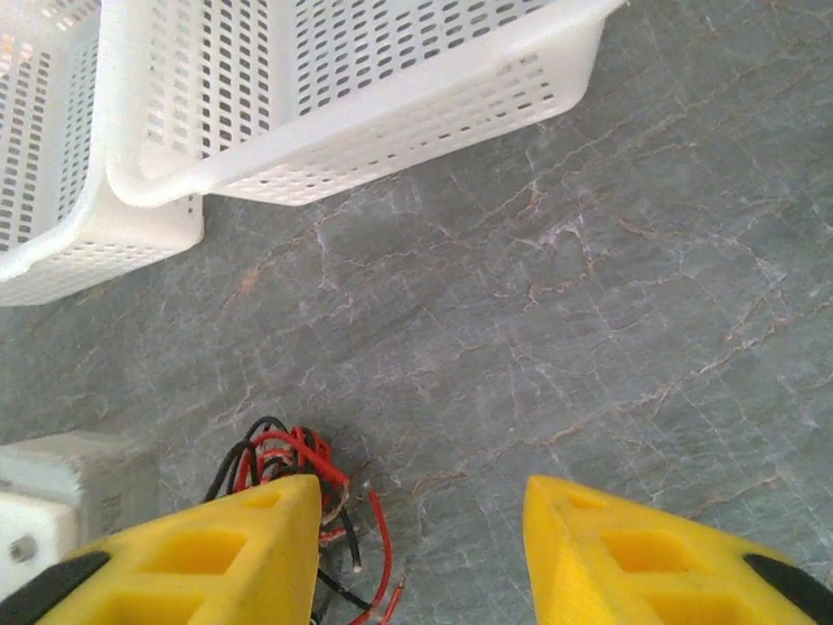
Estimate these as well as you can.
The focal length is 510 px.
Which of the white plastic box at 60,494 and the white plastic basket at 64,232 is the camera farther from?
white plastic basket
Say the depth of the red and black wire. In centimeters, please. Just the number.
28.5
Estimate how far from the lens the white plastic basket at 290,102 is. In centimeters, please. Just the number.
34.8
